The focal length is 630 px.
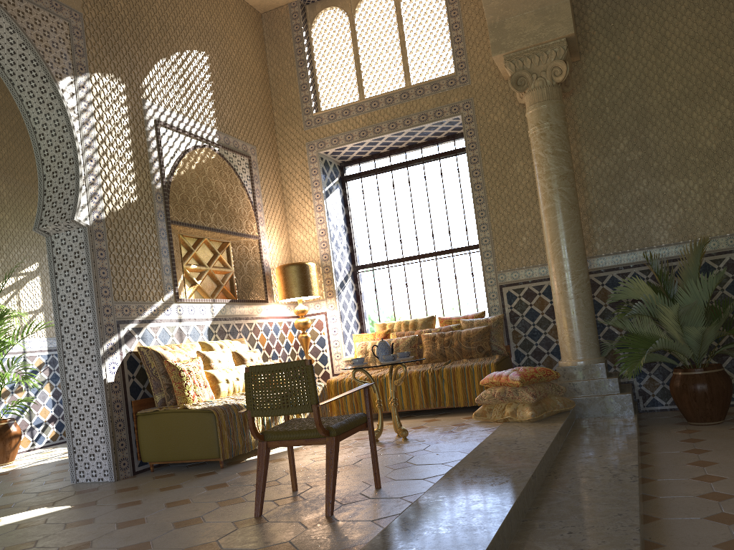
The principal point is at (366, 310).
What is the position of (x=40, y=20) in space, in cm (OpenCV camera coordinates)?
(-387, -344, 752)

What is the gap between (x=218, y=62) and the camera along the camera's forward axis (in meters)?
10.9

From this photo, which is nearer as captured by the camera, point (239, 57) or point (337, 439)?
point (337, 439)

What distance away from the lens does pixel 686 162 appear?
966 cm

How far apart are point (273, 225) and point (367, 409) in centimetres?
699

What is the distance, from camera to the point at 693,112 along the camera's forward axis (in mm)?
9618

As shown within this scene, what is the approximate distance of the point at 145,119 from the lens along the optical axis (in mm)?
8986

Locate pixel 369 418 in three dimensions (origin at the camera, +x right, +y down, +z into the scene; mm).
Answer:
(22, 945, 5541)

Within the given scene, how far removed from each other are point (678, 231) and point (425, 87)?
192 inches

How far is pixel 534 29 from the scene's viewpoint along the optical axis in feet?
31.0

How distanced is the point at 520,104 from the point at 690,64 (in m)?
2.56

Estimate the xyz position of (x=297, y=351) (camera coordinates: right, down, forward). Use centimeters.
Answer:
(-133, 78, 1205)

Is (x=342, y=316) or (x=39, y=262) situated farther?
(x=39, y=262)

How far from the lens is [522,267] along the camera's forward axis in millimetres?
10617

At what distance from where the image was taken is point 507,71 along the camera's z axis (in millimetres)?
9726

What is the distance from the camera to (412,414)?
10436mm

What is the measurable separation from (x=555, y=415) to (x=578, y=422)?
1.69ft

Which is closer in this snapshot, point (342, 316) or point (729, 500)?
point (729, 500)

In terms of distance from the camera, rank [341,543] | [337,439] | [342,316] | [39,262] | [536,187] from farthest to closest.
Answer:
[39,262] > [342,316] > [536,187] > [337,439] > [341,543]

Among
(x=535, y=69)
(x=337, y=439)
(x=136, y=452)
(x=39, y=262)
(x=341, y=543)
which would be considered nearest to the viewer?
(x=341, y=543)

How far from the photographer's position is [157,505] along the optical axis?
595 centimetres

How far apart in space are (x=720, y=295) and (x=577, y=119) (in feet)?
11.5

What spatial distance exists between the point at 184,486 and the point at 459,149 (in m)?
8.09
